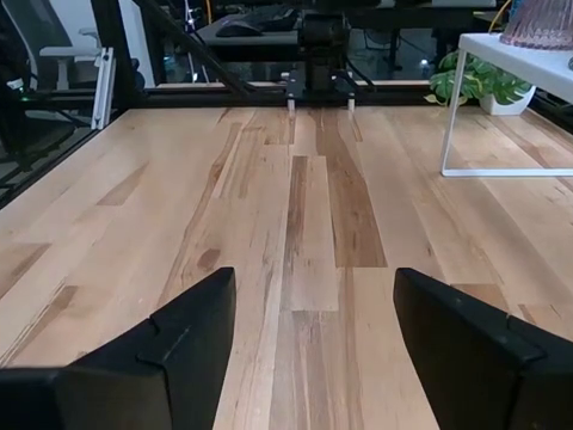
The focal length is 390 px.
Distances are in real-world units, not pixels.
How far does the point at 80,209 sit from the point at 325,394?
330mm

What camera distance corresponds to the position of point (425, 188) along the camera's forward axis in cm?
44.2

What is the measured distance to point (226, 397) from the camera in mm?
233

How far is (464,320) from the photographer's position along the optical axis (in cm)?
7.3

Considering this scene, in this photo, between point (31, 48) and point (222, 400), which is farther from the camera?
point (31, 48)

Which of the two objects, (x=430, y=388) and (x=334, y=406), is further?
(x=334, y=406)

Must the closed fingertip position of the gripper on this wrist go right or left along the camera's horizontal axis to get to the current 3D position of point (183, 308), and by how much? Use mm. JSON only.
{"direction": "left", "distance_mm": 31}

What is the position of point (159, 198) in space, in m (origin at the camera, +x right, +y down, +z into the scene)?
(-0.144, -0.018, 0.435)

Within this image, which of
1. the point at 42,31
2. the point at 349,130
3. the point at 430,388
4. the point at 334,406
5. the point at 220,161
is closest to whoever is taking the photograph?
the point at 430,388

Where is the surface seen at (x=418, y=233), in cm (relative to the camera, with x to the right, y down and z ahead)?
(12.6, 1.8, 37.0)

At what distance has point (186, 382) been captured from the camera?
6.6 cm

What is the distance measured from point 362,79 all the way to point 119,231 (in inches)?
21.93

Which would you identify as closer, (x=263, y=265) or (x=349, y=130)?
(x=263, y=265)

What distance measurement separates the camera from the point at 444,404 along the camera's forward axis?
8.0 cm

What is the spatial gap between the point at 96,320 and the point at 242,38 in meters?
0.891

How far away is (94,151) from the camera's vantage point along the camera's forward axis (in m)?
0.557

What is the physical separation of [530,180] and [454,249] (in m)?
0.184

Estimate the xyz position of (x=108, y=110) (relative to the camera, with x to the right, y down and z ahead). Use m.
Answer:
(-0.299, -0.175, 0.642)

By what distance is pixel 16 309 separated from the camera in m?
0.294

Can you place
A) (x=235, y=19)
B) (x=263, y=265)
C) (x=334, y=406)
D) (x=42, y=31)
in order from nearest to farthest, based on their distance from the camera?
(x=334, y=406)
(x=263, y=265)
(x=42, y=31)
(x=235, y=19)

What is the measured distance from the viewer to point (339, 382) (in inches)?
9.48

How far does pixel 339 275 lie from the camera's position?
0.324 m

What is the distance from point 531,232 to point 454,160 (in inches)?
6.24

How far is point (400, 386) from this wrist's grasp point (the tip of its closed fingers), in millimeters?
167

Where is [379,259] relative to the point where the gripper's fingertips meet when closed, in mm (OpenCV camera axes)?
(71, 20, 230)

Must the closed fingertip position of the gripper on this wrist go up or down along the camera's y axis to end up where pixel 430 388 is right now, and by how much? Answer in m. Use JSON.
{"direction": "down", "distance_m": 0.020}

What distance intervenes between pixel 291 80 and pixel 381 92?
17.0cm
